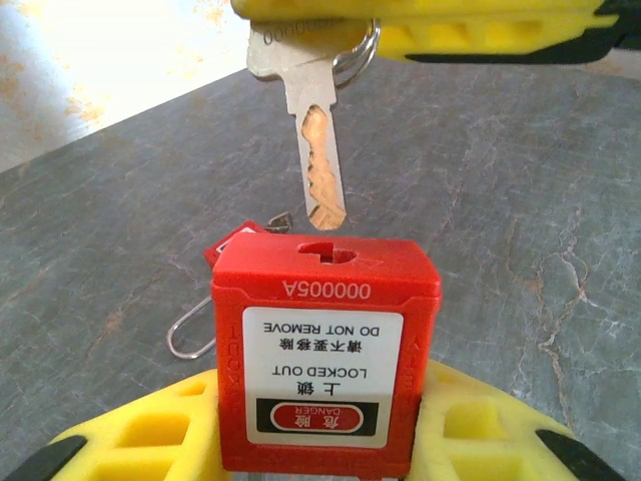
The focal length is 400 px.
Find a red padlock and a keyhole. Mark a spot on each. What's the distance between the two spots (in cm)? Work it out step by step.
Red padlock: at (326, 318), depth ≈ 6.8 cm
Keyhole: at (328, 255), depth ≈ 7.8 cm
Difference in the image plane ≈ 1.1 cm
Depth difference = 7.8 - 6.8 = 1.0 cm
Distance = √(difference in the image plane² + depth difference²) = √(1.1² + 1.0²) = 1.5 cm
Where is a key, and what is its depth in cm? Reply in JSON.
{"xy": [296, 52], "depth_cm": 7.7}
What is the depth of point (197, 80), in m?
0.592
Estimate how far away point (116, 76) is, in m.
0.517
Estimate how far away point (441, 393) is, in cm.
7.5
